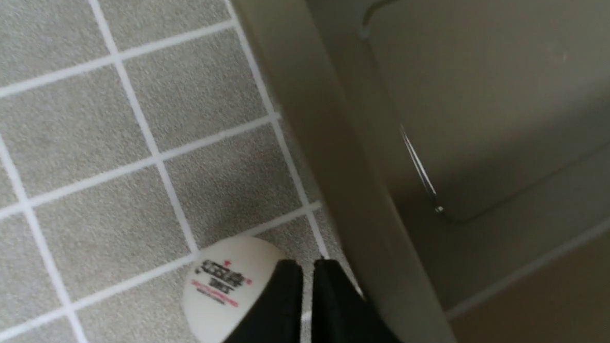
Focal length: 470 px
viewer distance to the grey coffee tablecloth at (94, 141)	16.9 centimeters
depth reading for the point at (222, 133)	18.1 centimeters
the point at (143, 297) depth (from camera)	17.2 centimeters
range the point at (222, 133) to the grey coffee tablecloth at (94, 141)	4.6 centimeters
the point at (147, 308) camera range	17.2 centimeters
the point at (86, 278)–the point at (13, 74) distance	7.6 centimeters
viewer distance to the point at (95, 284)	16.8 centimeters
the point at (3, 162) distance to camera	16.0 centimeters
